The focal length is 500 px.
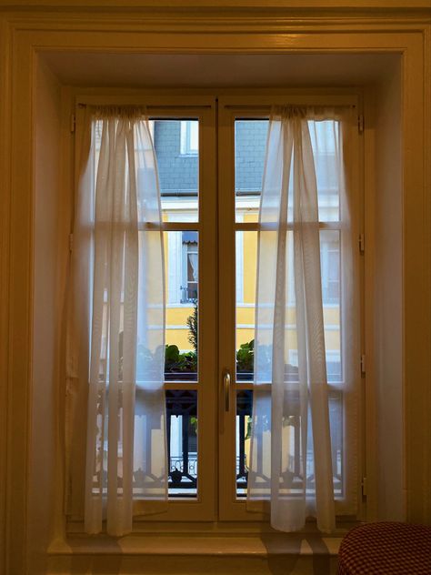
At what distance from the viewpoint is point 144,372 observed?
2.03m

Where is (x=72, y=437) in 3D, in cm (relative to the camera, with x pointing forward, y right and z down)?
(203, -59, 61)

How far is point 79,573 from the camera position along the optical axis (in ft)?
6.51

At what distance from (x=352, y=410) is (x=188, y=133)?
52.8 inches

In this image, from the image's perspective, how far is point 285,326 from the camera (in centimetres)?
199

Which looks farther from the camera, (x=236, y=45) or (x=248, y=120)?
(x=248, y=120)

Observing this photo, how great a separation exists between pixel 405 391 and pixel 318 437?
1.29ft

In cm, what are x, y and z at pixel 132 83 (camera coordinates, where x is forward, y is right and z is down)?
(204, -34, -84)

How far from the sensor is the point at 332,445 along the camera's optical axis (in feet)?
6.66

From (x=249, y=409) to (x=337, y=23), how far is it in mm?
1522

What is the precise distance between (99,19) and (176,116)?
47 centimetres

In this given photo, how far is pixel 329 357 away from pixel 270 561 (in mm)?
847

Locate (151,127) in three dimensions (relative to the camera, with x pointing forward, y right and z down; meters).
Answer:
(2.11, -0.27, -0.68)

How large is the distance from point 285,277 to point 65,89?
1208mm

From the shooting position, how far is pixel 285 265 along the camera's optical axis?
2.00 metres

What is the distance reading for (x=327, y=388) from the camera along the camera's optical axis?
2.01m

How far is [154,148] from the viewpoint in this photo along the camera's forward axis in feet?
6.74

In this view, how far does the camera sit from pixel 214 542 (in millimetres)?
2035

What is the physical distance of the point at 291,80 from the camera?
201cm
